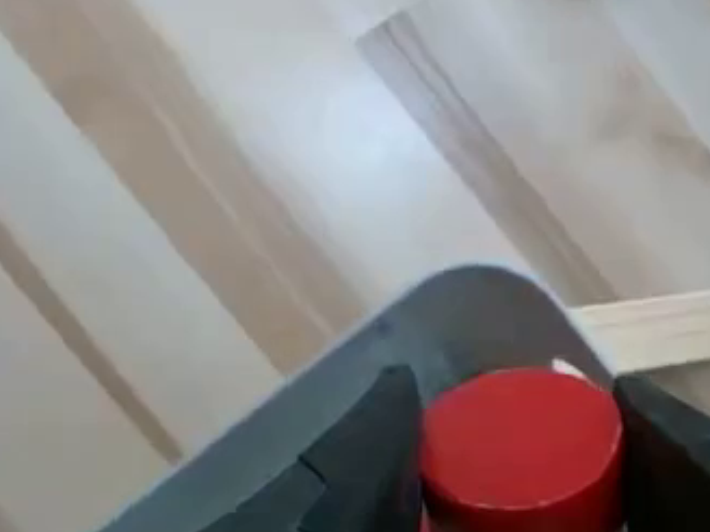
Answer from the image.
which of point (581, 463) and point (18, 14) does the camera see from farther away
point (18, 14)
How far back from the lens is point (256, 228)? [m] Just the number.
0.240
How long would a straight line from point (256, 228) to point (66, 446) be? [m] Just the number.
0.090
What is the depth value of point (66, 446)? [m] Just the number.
0.230
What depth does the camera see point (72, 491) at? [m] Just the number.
0.229
